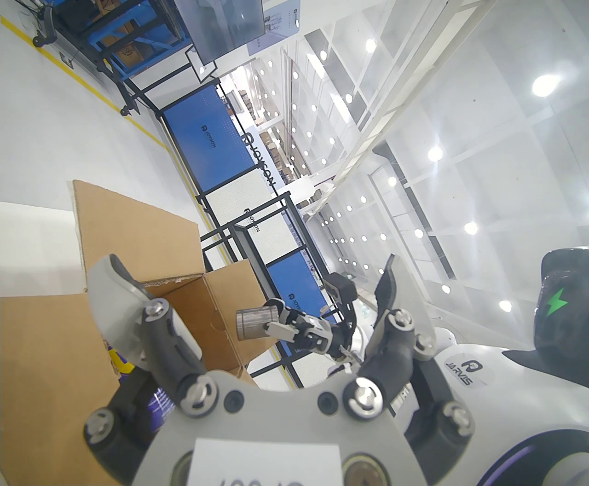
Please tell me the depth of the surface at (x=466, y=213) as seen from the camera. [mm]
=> Looks like 4686 mm.
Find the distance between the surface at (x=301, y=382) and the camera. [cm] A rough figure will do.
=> 335 cm from the camera.
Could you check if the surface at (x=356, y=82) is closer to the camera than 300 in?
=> yes
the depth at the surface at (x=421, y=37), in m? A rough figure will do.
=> Looks like 3.60 m.
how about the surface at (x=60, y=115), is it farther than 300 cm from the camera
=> no
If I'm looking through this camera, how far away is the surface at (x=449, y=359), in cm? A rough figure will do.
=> 43 cm.
